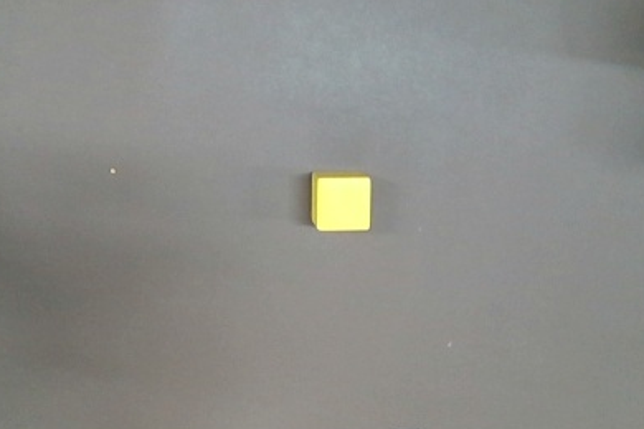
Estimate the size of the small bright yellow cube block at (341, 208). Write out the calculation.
True size ≈ 5.3 cm
Opposite edges: (341, 172), (341, 230)
Size in the image = 230 - 172 = 58 px
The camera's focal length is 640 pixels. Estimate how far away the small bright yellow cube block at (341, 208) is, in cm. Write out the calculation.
Distance = focal length * true size / size in the image = 640 * 5.3 / 58 = 58.5 cm
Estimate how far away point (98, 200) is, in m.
0.629
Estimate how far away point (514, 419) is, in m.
0.682
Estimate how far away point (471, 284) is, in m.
0.652
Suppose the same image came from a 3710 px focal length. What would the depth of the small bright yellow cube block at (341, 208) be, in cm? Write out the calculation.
Distance = focal length * true size / size in the image = 3710 * 5.3 / 58 = 339.0 cm
